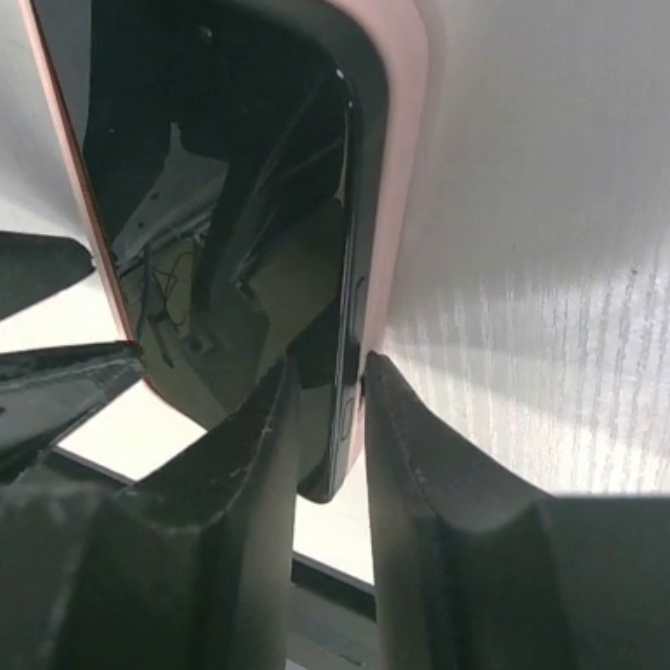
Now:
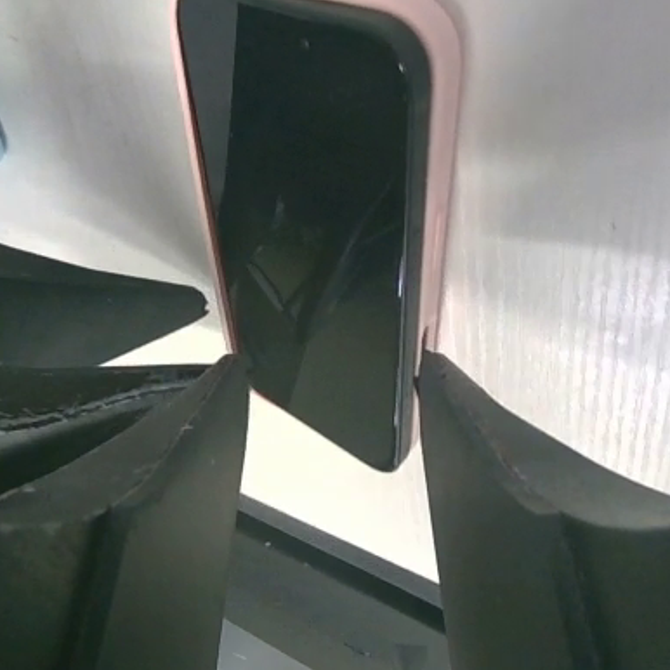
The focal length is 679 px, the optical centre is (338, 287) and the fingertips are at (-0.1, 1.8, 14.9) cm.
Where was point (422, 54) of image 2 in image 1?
[372, 57]
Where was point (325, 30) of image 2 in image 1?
[226, 18]
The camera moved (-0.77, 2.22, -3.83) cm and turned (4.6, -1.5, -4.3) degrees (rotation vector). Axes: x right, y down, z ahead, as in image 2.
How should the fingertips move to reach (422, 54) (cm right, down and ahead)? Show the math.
In image 1: (372, 57)
Lens distortion: small
Without the rotation = (372, 57) rotated by (-4.6, 1.5, 4.3) degrees = (404, 120)
Disparity in y = 120 - 54 = 66 px
Pixels from centre = 120 - 287 = -167 px
Depth = (focal length * move down - pixels from centre * move ahead) / disparity = (679 * 2.22 - (-167) * (-3.83)) / 66 = (1507.38 - 639.61) / 66 = 867.77 / 66 = 13.1 cm
Right of the camera = (x - centre x) * depth / focal length = (422 - 338) * 13.1 / 679 = 1.6 cm
Down from the camera = (y - centre y) * depth / focal length = (54 - 287) * 13.1 / 679 = -4.5 cm
From the fingertips = (right, down, depth) - fingertips = (1.6, -4.5, 13.1) - (-0.1, 1.8, 14.9) = (1.7, -6.3, -1.8) cm
Would closing now pinch that exact spot? no
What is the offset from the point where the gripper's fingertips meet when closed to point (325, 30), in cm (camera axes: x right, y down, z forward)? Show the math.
In image 1: (226, 18)
Lens distortion: small
Without the rotation = (226, 18) rotated by (-4.6, 1.5, 4.3) degrees = (265, 73)
Disparity in x = 265 - 325 = -60 px
Pixels from centre = 265 - 338 = -73 px
Depth = (focal length * move right - pixels from centre * move ahead) / disparity = (679 * (-0.77) - (-73) * (-3.83)) / (-60) = (-522.83 - 279.59) / (-60) = -802.42 / (-60) = 13.4 cm
Right of the camera = (x - centre x) * depth / focal length = (325 - 338) * 13.4 / 679 = -0.3 cm
Down from the camera = (y - centre y) * depth / focal length = (30 - 287) * 13.4 / 679 = -5.1 cm
From the fingertips = (right, down, depth) - fingertips = (-0.3, -5.1, 13.4) - (-0.1, 1.8, 14.9) = (-0.2, -6.9, -1.5) cm
Would closing now pinch that exact spot? no
